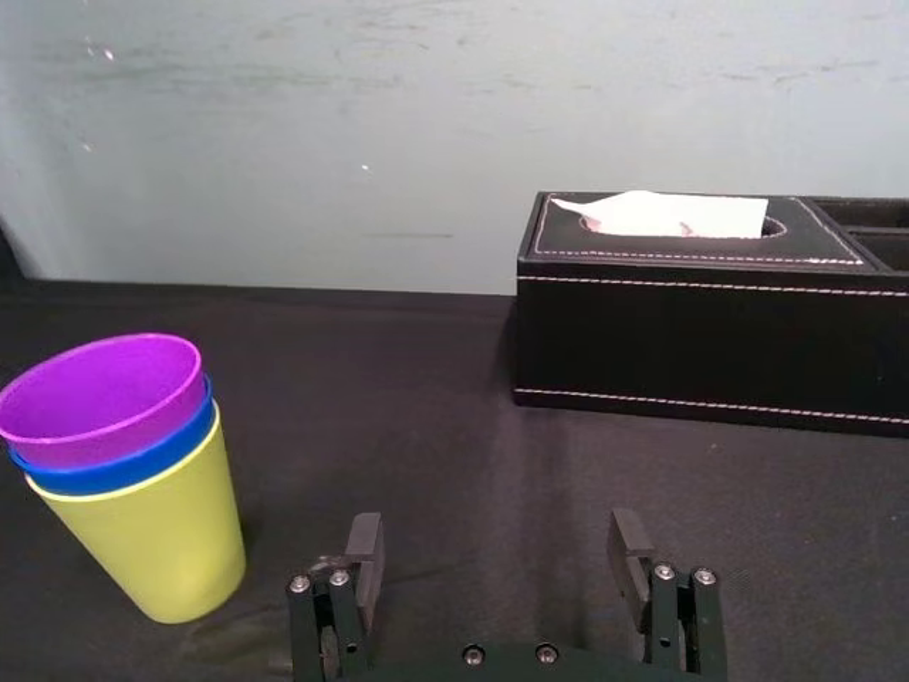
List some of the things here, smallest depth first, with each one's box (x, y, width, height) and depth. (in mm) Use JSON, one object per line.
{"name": "blue cup", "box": [9, 377, 205, 119], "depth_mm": 176}
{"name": "yellow cup", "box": [26, 405, 220, 219], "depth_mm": 198}
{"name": "purple cup", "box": [0, 332, 206, 137], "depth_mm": 218}
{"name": "black leather tissue box", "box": [514, 192, 395, 243], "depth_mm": 277}
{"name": "white tissue", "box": [553, 190, 215, 49], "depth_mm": 326}

